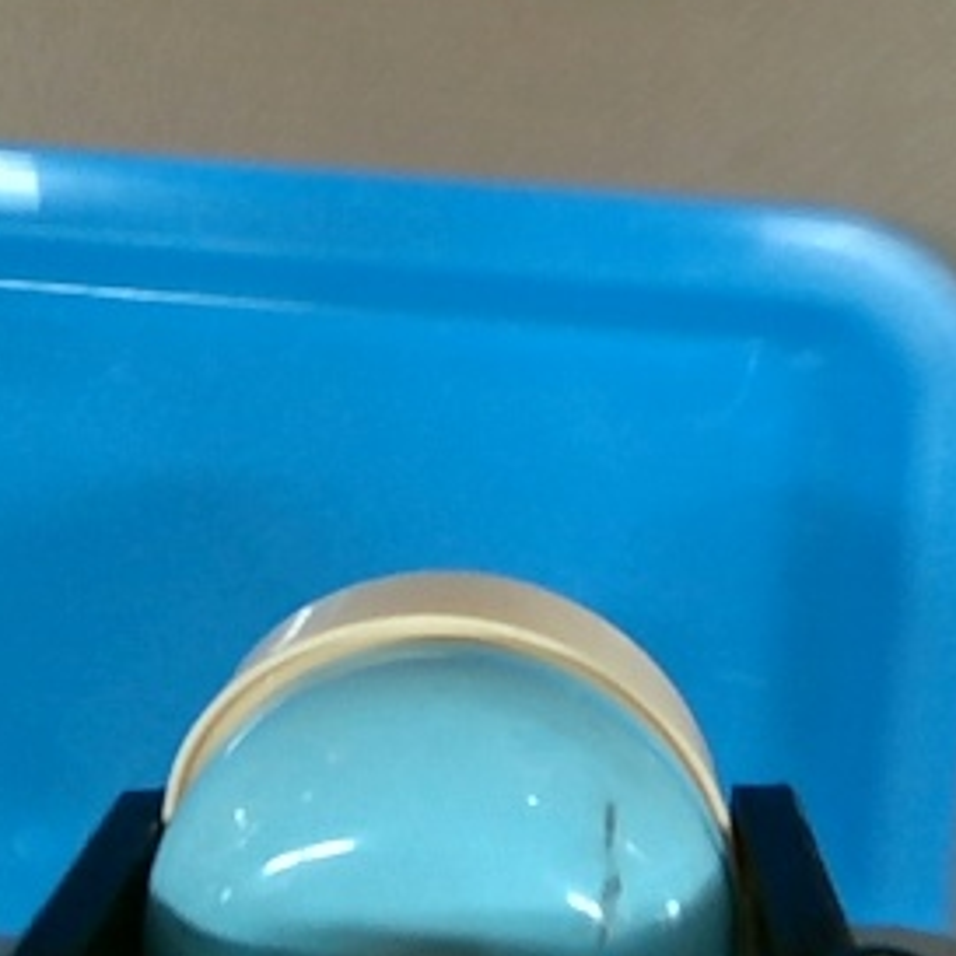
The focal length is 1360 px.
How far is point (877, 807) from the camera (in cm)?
22.6
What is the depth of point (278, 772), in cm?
12.7
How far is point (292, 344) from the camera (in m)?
0.25
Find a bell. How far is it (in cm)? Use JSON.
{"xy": [439, 891], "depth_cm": 11.8}
